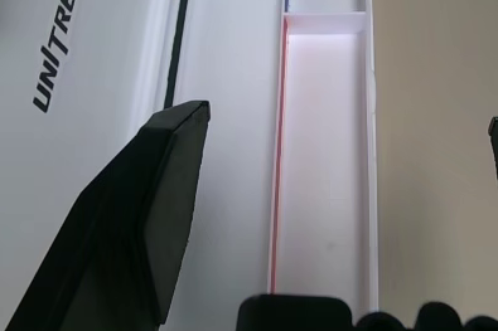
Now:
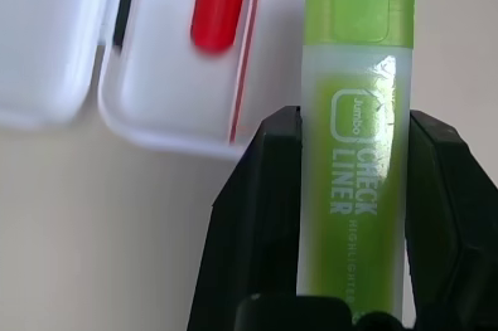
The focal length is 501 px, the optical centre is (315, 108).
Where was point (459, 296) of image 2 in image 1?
on the gripper
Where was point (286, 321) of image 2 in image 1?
on the gripper
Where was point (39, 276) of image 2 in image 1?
out of view
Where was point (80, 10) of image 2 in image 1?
hidden
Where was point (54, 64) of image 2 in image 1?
hidden
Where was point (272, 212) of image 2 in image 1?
on the gripper
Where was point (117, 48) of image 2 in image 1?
hidden
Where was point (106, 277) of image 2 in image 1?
out of view
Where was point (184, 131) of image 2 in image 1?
out of view
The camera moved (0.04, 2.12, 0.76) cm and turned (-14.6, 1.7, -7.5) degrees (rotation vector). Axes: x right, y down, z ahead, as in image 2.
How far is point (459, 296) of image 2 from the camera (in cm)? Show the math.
Same point in image 1: it moves with the camera, so can't triangulate
Estimated depth ≈ 7.8 cm
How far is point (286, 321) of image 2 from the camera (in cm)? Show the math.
Same point in image 1: it moves with the camera, so can't triangulate
Estimated depth ≈ 6.0 cm
